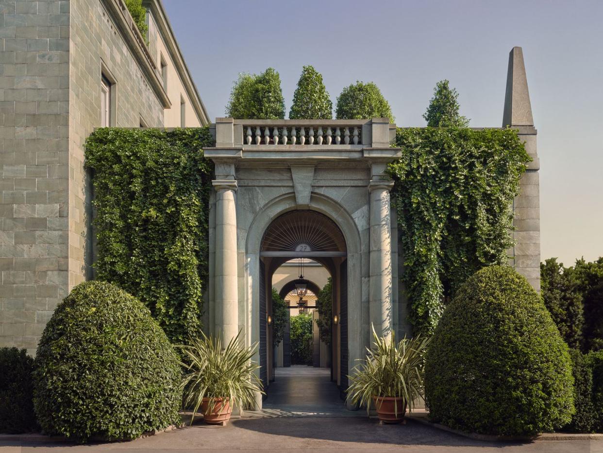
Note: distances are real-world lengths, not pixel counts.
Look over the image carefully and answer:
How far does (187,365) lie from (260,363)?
81.7 inches

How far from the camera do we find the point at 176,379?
39.4 ft

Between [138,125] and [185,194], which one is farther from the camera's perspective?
[138,125]

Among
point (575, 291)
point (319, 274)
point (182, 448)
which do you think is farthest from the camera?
point (319, 274)

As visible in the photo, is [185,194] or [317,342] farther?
[317,342]

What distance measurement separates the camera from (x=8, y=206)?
13617 mm

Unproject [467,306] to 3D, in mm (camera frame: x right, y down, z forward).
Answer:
(3219, 1546, 11797)

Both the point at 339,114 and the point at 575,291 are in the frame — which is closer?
the point at 575,291

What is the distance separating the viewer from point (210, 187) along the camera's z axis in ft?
49.9

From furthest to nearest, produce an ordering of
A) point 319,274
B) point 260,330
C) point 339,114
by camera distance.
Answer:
point 339,114 > point 319,274 > point 260,330

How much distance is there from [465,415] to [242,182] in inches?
302

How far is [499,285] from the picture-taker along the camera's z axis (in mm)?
11867

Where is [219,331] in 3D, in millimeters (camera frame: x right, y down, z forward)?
(-1945, 2472, 14398)

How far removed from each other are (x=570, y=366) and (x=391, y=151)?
251 inches

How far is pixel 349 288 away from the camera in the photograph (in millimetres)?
15328

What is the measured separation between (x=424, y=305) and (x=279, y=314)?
17075 millimetres

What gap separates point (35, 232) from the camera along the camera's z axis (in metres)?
13.6

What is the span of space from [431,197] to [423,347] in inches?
150

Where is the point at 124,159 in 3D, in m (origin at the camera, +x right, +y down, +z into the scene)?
(-4.36, -1.64, 14.98)

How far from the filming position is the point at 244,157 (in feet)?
49.3

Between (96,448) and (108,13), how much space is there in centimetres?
1174

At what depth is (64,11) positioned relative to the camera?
14.0 m

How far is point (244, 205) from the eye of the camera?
50.3 feet
